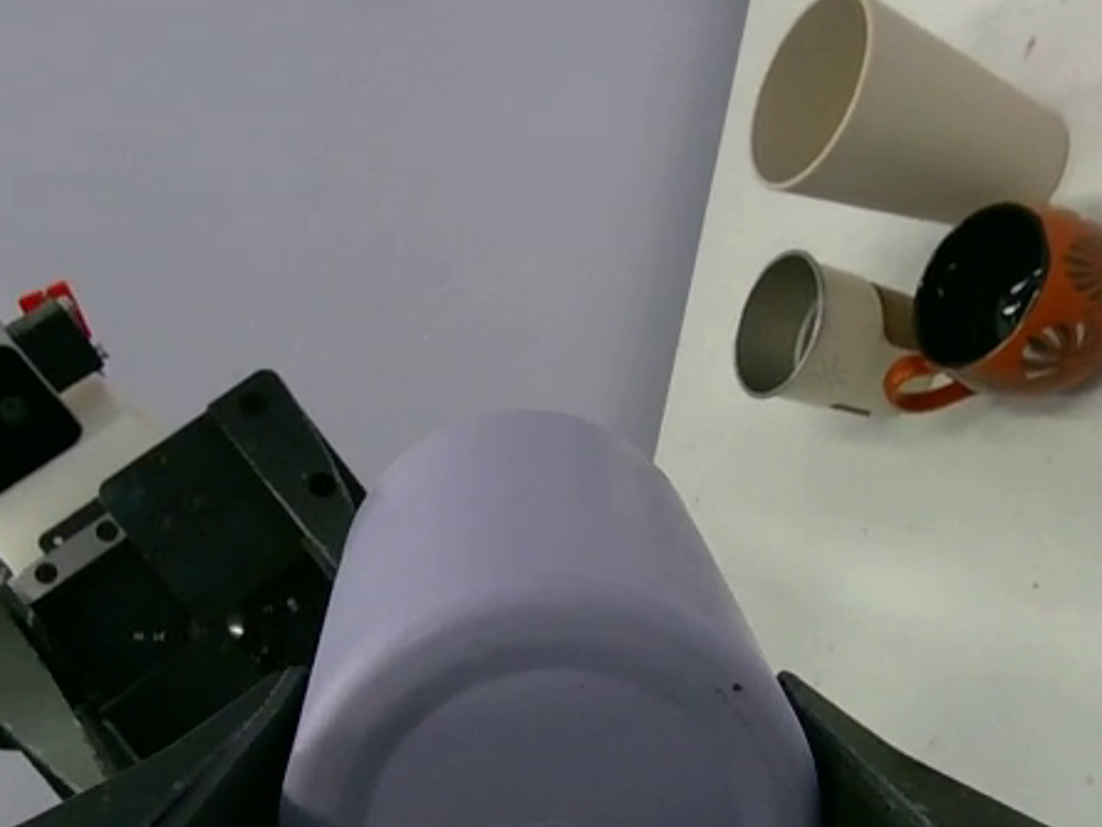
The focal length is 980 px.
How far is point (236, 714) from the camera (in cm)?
11.7
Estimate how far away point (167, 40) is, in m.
0.66
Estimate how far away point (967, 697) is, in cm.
45.8
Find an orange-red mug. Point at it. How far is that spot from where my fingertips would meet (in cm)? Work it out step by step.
Where the fingertips would meet: at (538, 660), depth ≈ 14.9 cm
Orange-red mug: at (1004, 278), depth ≈ 44.1 cm
Forward = object depth - fingertip depth = 44.1 - 14.9 = 29.2 cm
Right of the fingertips ≈ 20.9 cm
Down from the fingertips ≈ -13.8 cm
Distance = √(forward² + right² + down²) = √(29.2² + 20.9² + (-13.8)²) = 38.5 cm
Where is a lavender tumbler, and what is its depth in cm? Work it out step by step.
Location: (553, 810)
Edges: (307, 692), (816, 822)
Span in the image = √((816 - 307)² + (822 - 692)²) = 525 px
Real span ≈ 5.6 cm
Depth = focal length · real span / span in the image = 980 · 5.6 / 525 = 10.5 cm
